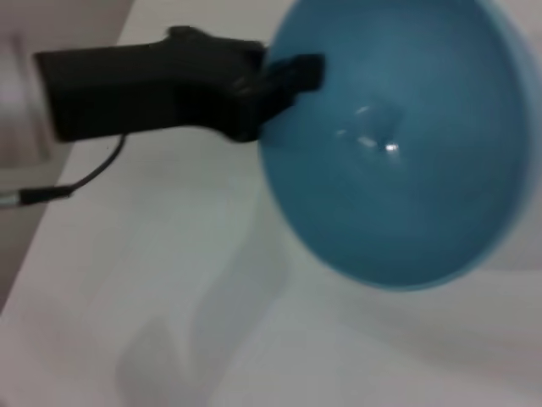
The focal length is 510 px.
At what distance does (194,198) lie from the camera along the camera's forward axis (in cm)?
50.4

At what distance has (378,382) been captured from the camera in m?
0.33

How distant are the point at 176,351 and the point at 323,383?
0.15m

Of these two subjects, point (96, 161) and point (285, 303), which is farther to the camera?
point (96, 161)

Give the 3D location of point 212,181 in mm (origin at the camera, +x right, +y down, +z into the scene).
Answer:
(-62, -22, 496)

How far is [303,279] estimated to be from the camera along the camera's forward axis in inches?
15.40

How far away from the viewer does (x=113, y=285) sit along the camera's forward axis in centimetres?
53.9

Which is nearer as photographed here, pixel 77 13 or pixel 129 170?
pixel 129 170

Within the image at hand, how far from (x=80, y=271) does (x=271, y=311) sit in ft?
0.94

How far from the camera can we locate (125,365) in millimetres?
486

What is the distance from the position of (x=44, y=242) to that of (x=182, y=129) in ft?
0.84

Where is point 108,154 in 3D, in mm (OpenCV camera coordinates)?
(-207, -62, 636)

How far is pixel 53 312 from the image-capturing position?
1.945 feet

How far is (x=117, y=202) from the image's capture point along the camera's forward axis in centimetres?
58.6

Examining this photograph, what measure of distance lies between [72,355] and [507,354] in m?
0.43

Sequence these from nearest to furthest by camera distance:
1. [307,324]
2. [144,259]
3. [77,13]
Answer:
[307,324] < [144,259] < [77,13]

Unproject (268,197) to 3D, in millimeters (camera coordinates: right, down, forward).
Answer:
(-8, -7, 443)

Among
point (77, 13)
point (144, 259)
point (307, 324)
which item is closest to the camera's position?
point (307, 324)

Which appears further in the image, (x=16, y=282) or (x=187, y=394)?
(x=16, y=282)

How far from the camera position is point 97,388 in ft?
1.64

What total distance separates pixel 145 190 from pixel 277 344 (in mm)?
257

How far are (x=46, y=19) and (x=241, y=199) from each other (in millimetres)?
538

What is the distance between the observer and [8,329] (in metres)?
0.65
